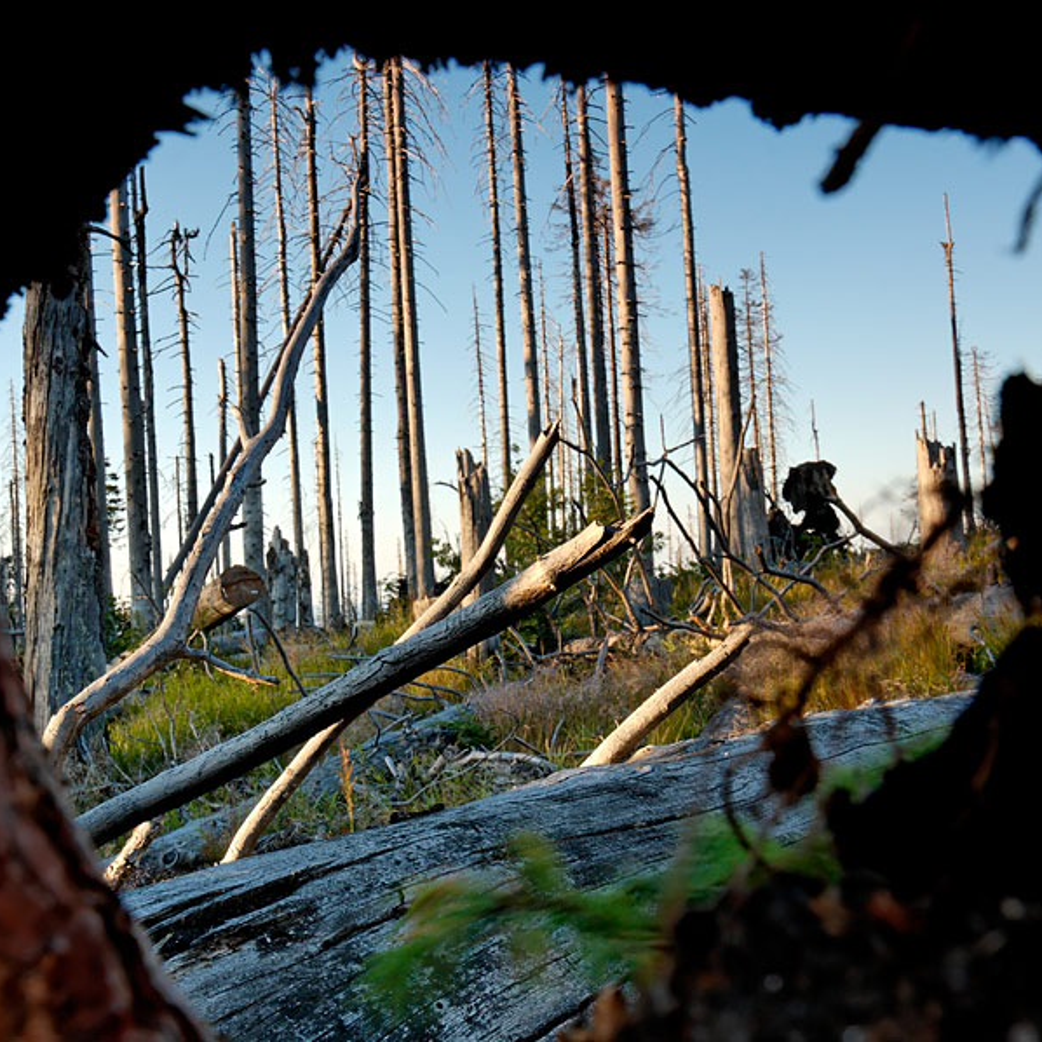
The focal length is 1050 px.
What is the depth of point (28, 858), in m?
1.892
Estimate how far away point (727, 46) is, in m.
2.117
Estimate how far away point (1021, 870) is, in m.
1.796
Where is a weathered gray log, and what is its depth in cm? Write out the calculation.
Position in the image: (368, 678)
Edges: (91, 835), (650, 521)
Size in pixels = sqrt((650 - 91)^2 + (835 - 521)^2) = 641 px
True size ≈ 251.1 cm
Depth = focal length * true size / size in pixels = 1050 * 251.1 / 641 = 411.3 cm
